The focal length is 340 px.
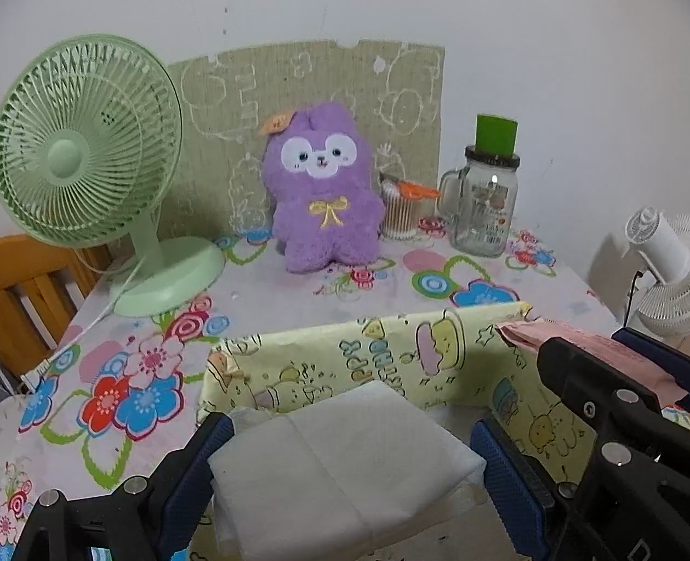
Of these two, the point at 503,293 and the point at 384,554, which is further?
the point at 503,293

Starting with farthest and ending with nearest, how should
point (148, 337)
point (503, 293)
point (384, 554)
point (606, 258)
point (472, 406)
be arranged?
point (606, 258) → point (503, 293) → point (148, 337) → point (472, 406) → point (384, 554)

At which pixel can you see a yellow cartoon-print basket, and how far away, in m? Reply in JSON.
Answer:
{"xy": [455, 358], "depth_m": 0.197}

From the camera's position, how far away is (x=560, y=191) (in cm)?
53.6

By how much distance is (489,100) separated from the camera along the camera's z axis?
441 millimetres

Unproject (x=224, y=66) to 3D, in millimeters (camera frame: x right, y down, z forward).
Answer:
(-161, -298, 373)

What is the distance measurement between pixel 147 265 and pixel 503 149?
461 mm

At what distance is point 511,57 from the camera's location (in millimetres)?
399

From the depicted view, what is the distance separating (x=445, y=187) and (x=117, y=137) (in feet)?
1.292

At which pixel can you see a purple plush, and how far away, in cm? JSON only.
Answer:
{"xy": [321, 188], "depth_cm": 37.6}

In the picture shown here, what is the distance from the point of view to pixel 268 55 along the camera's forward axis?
376 mm

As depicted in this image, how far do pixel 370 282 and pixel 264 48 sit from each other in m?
0.348

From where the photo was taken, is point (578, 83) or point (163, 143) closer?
point (163, 143)

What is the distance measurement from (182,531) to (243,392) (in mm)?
119

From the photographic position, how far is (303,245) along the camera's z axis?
38.6 cm

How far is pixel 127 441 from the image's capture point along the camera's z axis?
0.213m

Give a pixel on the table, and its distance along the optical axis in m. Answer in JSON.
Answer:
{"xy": [290, 299], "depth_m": 0.365}

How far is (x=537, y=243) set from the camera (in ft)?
1.530

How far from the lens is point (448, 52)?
0.395 metres

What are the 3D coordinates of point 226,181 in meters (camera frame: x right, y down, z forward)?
(-0.174, -0.150, 0.466)
